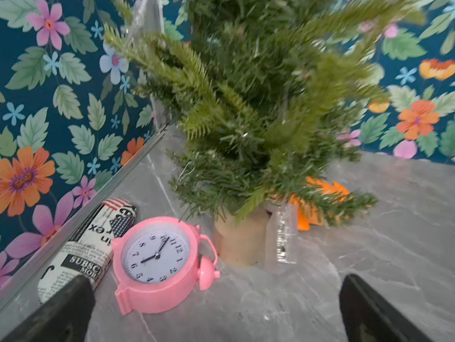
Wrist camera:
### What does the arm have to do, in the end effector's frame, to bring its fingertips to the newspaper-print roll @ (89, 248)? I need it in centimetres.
Left by 16.5cm, down by 17.1cm and forward by 17.1cm

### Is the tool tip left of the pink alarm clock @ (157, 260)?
Nope

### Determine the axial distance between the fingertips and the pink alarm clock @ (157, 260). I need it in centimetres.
~16.1cm

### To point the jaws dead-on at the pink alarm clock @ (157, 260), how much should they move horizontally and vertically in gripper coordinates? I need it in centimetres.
Left by 7.8cm and down by 17.9cm

